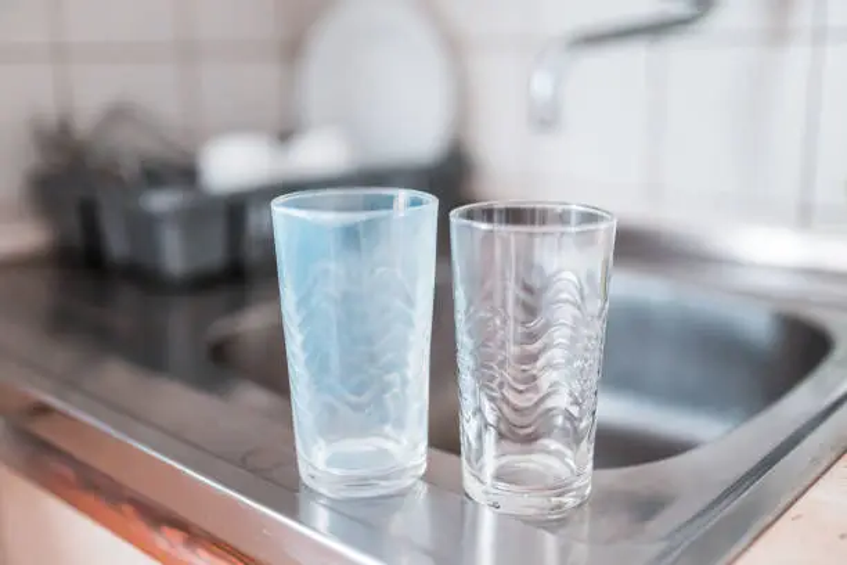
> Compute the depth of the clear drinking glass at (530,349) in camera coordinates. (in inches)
22.5in
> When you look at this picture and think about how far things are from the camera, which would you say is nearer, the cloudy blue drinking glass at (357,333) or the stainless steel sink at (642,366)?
the cloudy blue drinking glass
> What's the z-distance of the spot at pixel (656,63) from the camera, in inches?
35.2in
